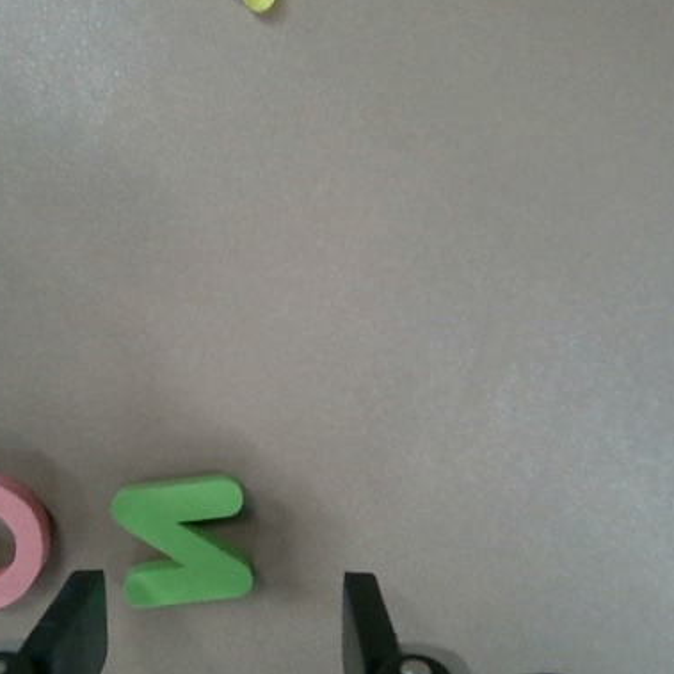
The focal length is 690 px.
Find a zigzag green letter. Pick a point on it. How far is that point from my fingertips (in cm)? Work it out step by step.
Where the fingertips would meet: at (222, 630), depth ≈ 16.4 cm
Zigzag green letter: at (185, 541), depth ≈ 16.5 cm
Ahead = object depth − fingertip depth = 16.5 − 16.4 = 0.1 cm
Right of the fingertips ≈ -0.9 cm
Down from the fingertips ≈ -2.1 cm
Straight-line distance = √(ahead² + right² + down²) = √(0.1² + (-0.9)² + (-2.1)²) = 2.3 cm
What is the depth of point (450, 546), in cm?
17.5
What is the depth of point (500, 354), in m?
0.171
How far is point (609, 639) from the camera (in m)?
0.178
